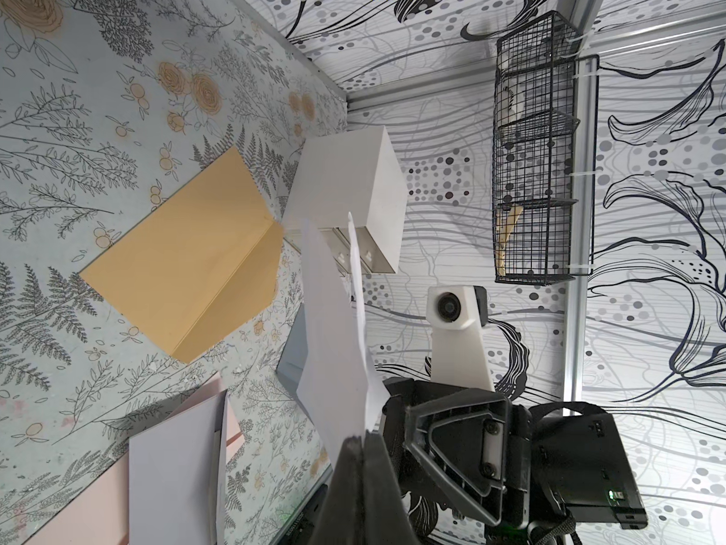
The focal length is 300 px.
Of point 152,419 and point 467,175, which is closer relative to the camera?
point 152,419

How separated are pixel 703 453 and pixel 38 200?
3.092ft

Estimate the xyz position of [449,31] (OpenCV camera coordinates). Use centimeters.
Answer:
(14.3, -37.3, 51.0)

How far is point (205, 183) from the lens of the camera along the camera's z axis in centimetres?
34.9

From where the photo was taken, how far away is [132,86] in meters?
0.276

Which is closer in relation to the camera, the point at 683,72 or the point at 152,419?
the point at 152,419

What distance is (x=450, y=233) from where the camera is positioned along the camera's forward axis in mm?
673

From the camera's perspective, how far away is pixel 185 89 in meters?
0.323

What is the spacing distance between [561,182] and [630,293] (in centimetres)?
22.0

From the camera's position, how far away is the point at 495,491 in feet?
0.554

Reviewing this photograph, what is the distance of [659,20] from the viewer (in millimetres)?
489

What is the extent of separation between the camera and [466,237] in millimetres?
661

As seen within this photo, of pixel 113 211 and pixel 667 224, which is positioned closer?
pixel 113 211

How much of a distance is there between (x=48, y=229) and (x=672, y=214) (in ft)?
2.672

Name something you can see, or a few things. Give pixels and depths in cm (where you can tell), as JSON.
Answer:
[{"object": "tan envelope", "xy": [190, 264], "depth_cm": 33.3}, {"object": "paper", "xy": [331, 330]}]

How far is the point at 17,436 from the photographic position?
0.698 feet

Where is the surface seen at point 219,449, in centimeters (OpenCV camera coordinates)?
(-16.8, 19.4, 35.5)

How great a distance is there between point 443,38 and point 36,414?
677mm
